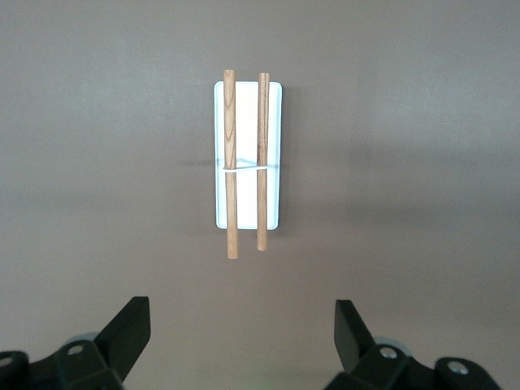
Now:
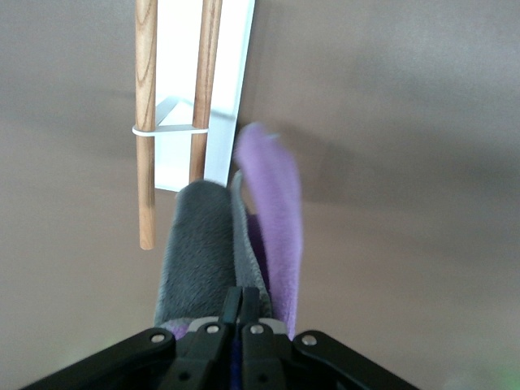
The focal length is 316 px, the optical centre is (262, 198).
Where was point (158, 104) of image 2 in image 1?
[223, 165]
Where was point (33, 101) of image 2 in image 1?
[138, 178]
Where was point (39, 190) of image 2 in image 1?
[136, 246]
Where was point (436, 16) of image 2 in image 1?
[401, 76]
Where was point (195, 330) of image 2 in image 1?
on the gripper
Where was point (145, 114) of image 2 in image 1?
[231, 158]
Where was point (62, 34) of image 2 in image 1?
[160, 131]
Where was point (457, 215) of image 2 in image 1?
[466, 214]
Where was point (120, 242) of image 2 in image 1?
[197, 282]
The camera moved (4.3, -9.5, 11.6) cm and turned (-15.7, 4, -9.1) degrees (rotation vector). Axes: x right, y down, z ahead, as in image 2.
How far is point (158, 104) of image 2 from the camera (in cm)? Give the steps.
Same point in image 1: (223, 165)
Lens distortion: small
Corrected for the turn = (223, 165) rotated by (15.7, -4, 9.1) degrees = (210, 64)
Shift in x = 210 - 158 = 52 px
Pixels from centre = 210 - 262 = -52 px
Depth = (focal length * move right - pixels from centre * move ahead) / shift = (316 * 4.3 - (-52) * 11.6) / 52 = (1358.8 - (-603.2)) / 52 = 1962 / 52 = 37.7 cm
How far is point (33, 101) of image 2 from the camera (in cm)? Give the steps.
Same point in image 1: (138, 178)
Lens distortion: small
Corrected for the turn = (138, 178) rotated by (15.7, -4, 9.1) degrees = (115, 61)
Shift in x = 115 - 33 = 82 px
Pixels from centre = 115 - 262 = -147 px
Depth = (focal length * move right - pixels from centre * move ahead) / shift = (316 * 4.3 - (-147) * 11.6) / 82 = (1358.8 - (-1705.2)) / 82 = 3064 / 82 = 37.4 cm
